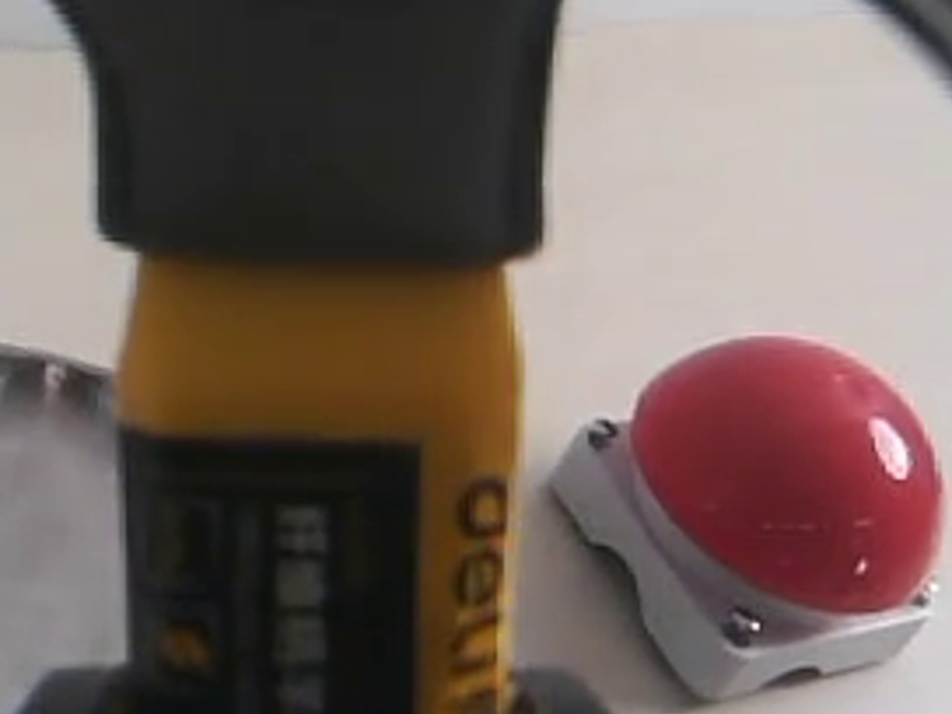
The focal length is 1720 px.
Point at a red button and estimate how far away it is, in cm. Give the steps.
Position in the image: (778, 446)
Endpoints: (687, 358), (920, 591)
Apparent span = sqrt((920 - 687)^2 + (591 - 358)^2) = 330 px
Actual span: about 8.9 cm
Depth = focal length * actual span / apparent span = 1720 * 8.9 / 330 = 46.4 cm
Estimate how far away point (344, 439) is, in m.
0.091
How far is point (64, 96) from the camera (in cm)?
58.9
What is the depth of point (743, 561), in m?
0.468
